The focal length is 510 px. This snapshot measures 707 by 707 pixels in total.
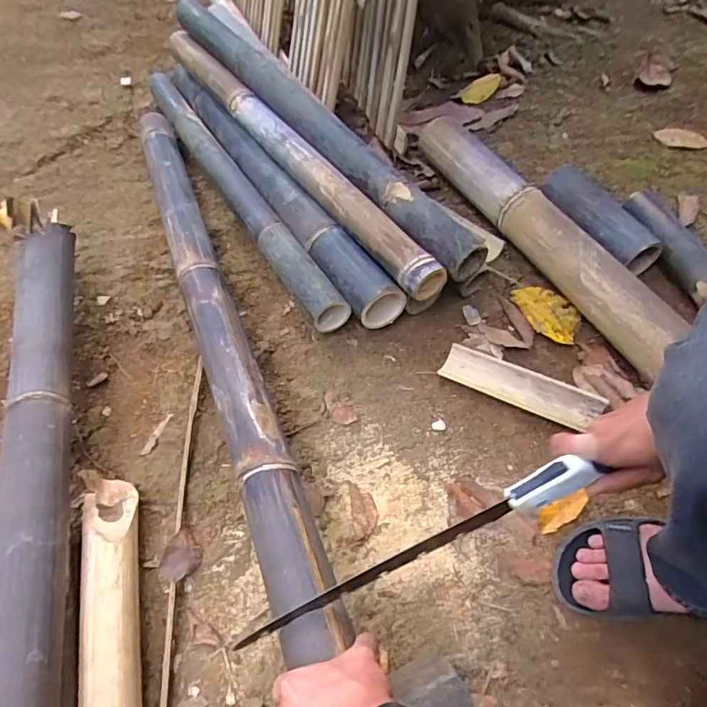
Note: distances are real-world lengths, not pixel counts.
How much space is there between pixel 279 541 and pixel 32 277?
1.837 ft

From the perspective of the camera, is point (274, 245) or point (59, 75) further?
point (59, 75)

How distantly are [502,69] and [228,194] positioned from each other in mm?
684

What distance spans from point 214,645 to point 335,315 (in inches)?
18.36

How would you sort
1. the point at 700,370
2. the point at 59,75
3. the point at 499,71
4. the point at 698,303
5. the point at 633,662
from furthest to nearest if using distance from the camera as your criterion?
the point at 59,75 > the point at 499,71 > the point at 698,303 > the point at 633,662 > the point at 700,370

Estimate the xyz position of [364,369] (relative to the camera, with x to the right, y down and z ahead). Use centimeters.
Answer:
(1.8, 2.5, 78.0)

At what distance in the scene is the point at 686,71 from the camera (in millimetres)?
1051

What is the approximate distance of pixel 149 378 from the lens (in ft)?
2.601

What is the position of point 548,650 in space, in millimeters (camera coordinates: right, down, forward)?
(218, 331, 545)

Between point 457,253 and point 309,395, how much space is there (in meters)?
0.302

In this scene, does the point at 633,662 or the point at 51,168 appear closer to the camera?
the point at 633,662

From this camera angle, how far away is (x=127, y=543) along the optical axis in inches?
23.66

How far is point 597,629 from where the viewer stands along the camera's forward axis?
55.1 centimetres

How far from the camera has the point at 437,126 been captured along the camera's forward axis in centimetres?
98.1

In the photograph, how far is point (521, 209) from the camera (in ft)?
2.704

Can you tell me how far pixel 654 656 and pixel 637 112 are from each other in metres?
0.959

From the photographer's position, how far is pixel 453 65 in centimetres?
119.0

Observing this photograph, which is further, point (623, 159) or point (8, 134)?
point (8, 134)

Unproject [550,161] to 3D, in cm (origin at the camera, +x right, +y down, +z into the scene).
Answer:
(38.4, -37.1, 99.4)

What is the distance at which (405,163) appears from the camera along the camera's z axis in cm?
104.1

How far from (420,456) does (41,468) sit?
0.469m

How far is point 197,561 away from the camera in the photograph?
0.629 m

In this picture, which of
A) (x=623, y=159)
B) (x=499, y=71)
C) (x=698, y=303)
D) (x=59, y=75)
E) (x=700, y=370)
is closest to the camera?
(x=700, y=370)
